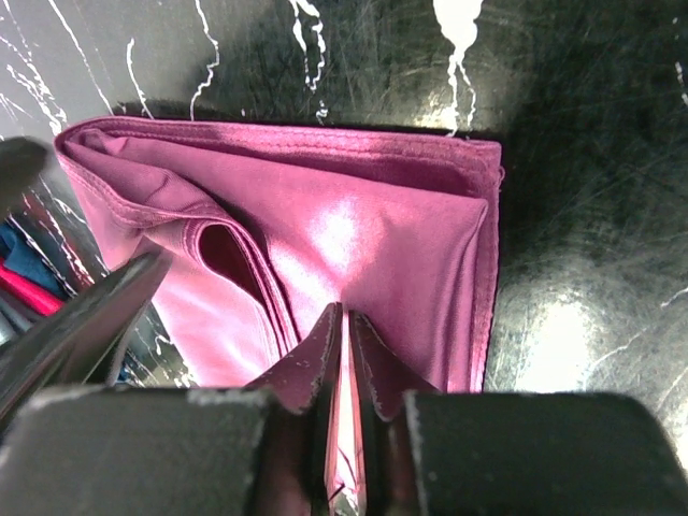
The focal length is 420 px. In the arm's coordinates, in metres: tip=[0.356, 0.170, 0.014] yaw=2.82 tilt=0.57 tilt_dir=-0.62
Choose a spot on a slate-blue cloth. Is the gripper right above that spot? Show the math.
Slate-blue cloth: at (23, 260)
Spot straight below the gripper: (352, 306)
Gap right in the image: about -0.305 m
Gap up in the image: about -0.104 m (measured parallel to the ground, though from here the point appears above the landing spot)
Image right, in the arm's axes = (cos(yaw), sin(yaw)) = (cos(2.82), sin(2.82)) = (-0.949, 0.316)
Image up, in the arm's axes = (-sin(yaw), cos(yaw)) = (-0.316, -0.949)
Move = gap right * image right + gap up * image up = -0.305 * (-0.949, 0.316) + (-0.104) * (-0.316, -0.949) = (0.322, 0.002) m
Goal = tip + move = (0.356, 0.170) + (0.322, 0.002) = (0.678, 0.172) m
Distance to move = sqrt(0.322^2 + 0.002^2) = 0.322 m
Lined up (within 0.02 m)? 0.322 >= 0.02, so no
